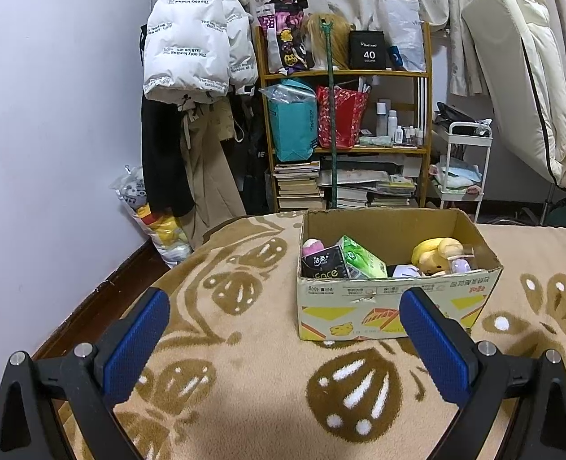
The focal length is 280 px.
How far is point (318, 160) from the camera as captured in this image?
3.719 feet

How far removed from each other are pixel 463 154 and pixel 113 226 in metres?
1.617

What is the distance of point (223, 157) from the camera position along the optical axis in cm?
108.7

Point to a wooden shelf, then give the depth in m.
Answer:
(347, 73), 0.917 m

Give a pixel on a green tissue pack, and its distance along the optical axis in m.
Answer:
[360,260], 0.320 m

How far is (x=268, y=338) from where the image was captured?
344 millimetres

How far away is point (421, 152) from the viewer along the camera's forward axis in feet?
3.312

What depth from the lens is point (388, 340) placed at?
1.042 ft

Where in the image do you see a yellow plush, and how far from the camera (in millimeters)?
(437,254), 326 millimeters

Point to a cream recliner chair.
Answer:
[531,88]

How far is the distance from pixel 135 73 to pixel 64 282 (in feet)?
3.122

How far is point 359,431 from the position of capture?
22.4 cm

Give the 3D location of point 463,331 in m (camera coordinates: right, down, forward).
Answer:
(0.059, 0.034, 0.072)

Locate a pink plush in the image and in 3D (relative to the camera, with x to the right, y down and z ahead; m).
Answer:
(311, 247), at (0.035, 0.021, 0.331)

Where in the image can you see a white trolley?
(463, 168)

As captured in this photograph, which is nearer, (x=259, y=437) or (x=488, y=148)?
(x=259, y=437)

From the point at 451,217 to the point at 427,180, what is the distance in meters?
0.816

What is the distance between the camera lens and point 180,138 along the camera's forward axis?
37.98 inches

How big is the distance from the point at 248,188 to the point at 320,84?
0.557 metres

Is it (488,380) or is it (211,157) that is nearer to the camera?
(488,380)

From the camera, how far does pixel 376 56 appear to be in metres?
0.878

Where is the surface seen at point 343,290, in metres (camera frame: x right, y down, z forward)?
(0.061, 0.061, 0.271)
